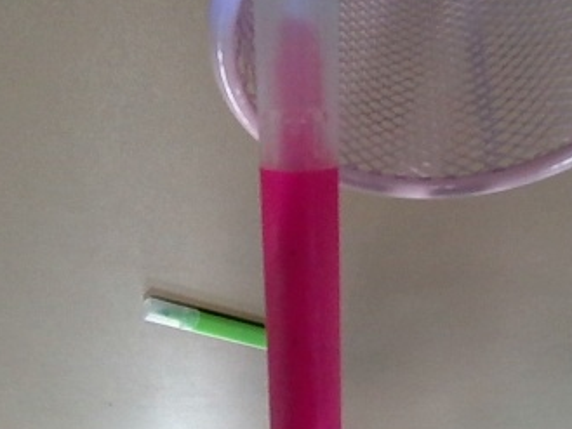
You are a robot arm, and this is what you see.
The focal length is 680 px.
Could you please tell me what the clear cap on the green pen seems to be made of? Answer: Translucent plastic
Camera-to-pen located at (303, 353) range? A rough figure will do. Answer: ~13 centimeters
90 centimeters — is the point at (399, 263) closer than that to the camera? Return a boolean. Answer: true
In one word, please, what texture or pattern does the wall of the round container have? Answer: Mesh
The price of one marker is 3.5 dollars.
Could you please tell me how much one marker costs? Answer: One marker costs 3.5 dollars.
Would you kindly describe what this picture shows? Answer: A bright pink marker with a translucent cap is in the foreground, with a similar green one and part of a round mesh container on a plain greyish surface behind it.
